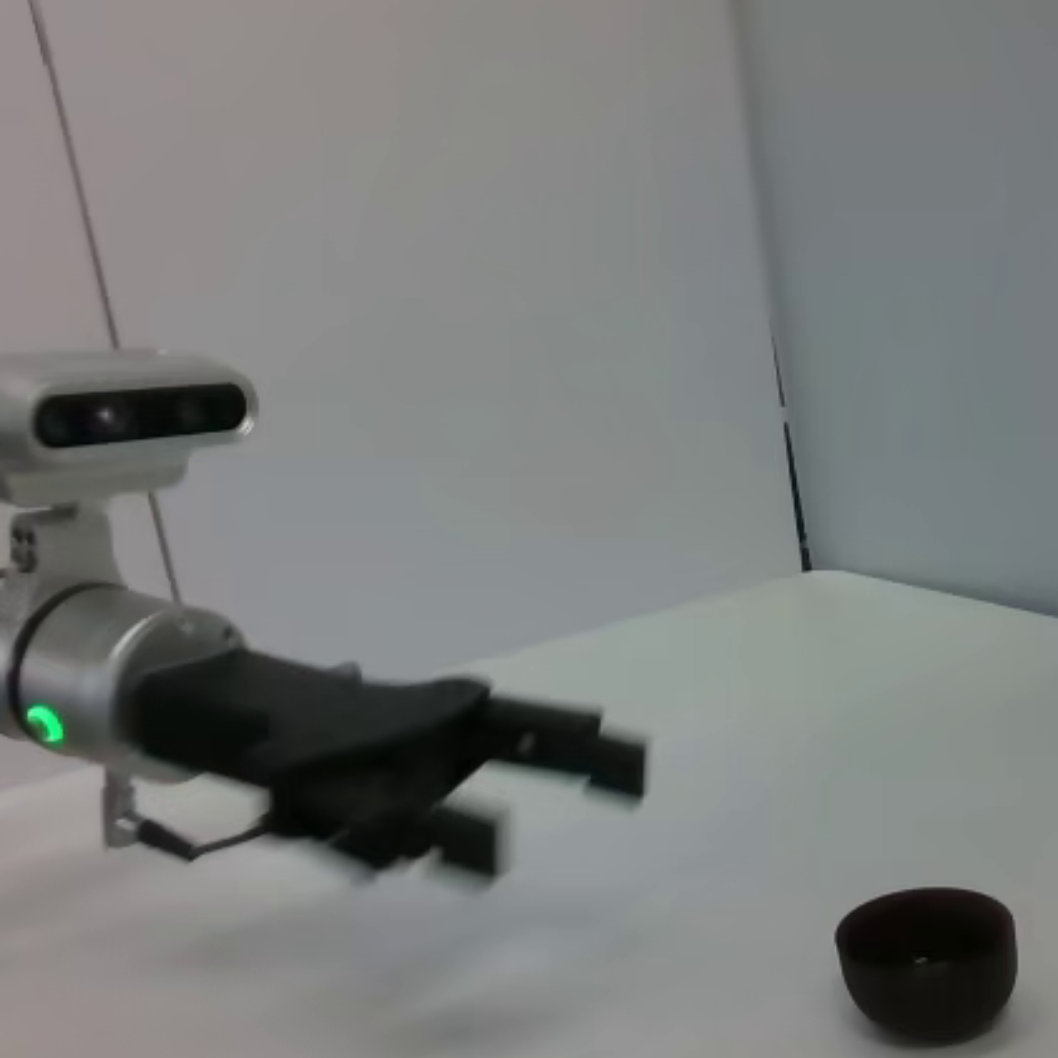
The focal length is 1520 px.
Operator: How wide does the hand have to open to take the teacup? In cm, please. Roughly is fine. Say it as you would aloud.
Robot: five centimetres
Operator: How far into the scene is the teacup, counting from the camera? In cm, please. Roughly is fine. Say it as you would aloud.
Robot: forty-six centimetres
